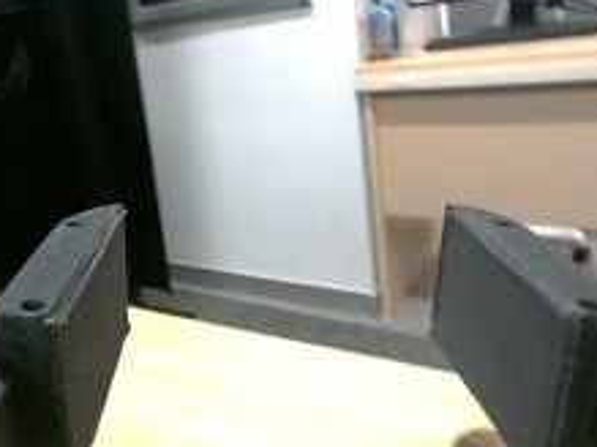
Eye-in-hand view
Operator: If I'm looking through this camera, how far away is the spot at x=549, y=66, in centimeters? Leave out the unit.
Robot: 133.4
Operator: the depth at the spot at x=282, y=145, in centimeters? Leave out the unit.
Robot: 176.1
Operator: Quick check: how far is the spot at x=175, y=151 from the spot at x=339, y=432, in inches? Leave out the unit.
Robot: 63.8
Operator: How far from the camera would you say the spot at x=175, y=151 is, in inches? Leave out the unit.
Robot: 77.9
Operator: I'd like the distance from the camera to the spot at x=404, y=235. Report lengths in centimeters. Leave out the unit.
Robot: 186.0
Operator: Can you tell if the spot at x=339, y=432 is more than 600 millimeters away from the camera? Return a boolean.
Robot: False
